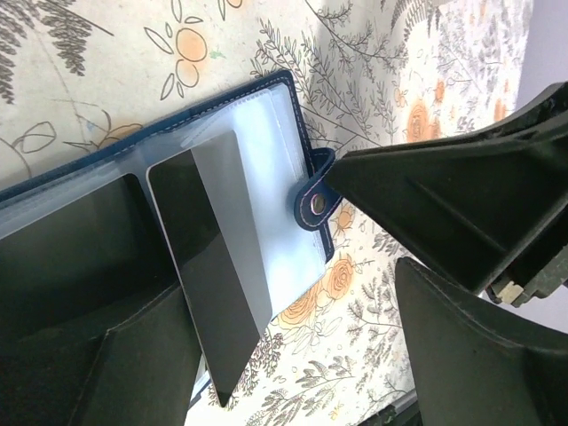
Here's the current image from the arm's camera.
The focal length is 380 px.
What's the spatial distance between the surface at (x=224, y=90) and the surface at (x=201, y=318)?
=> The distance separating the surface at (x=224, y=90) and the surface at (x=201, y=318) is roughly 3.4 inches.
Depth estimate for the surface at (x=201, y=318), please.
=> The z-distance from the camera to the surface at (x=201, y=318) is 5.1 inches.
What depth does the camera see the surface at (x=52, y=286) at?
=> Relative to the camera, the surface at (x=52, y=286) sits at a depth of 4.2 inches.
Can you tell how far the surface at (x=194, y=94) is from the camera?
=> The camera depth at the surface at (x=194, y=94) is 5.5 inches.
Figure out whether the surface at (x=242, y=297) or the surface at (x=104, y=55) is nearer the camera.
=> Looking at the surface at (x=104, y=55) and the surface at (x=242, y=297), the camera sits closer to the surface at (x=104, y=55).
